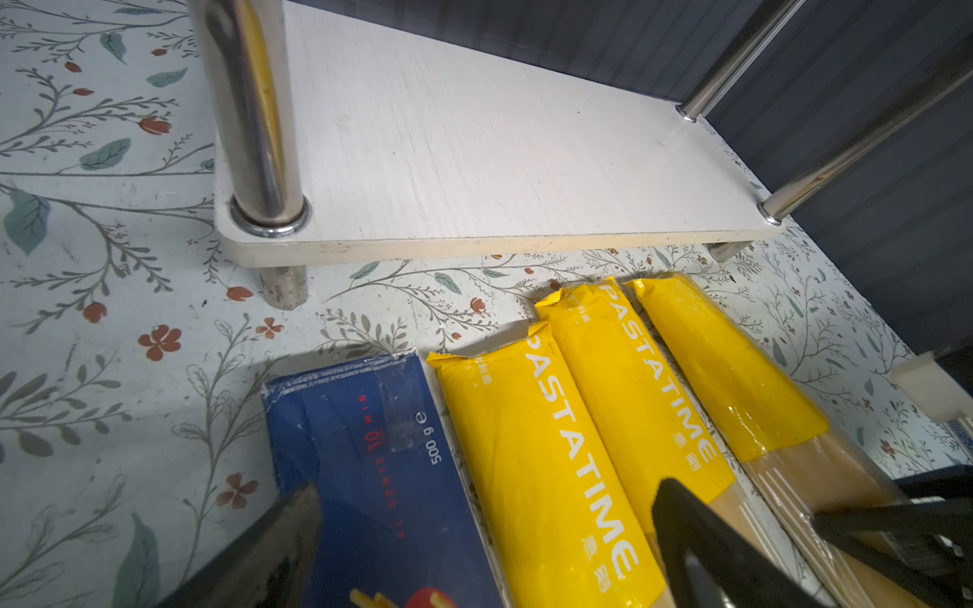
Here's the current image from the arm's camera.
- fingertips to the dark blue cardboard spaghetti box located at <369, 462>: 6.8 cm.
